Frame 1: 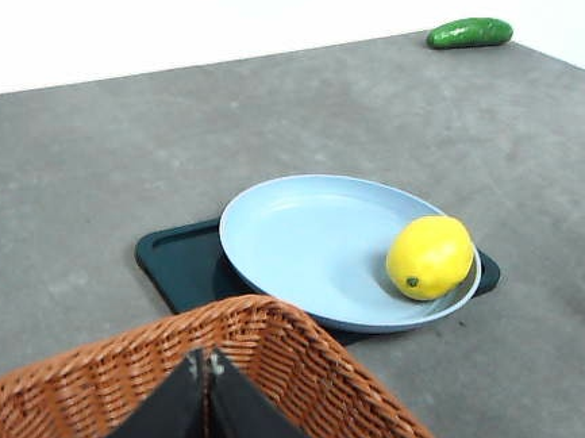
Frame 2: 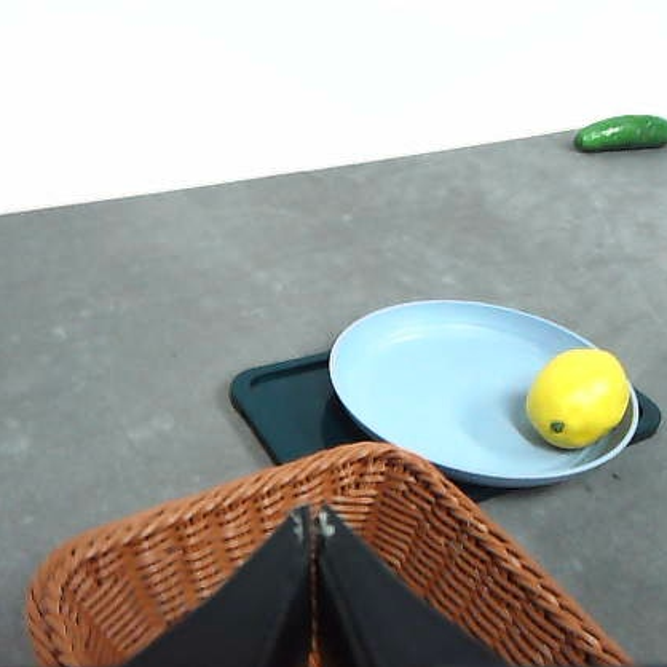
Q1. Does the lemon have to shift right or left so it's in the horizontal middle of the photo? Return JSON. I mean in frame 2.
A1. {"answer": "left"}

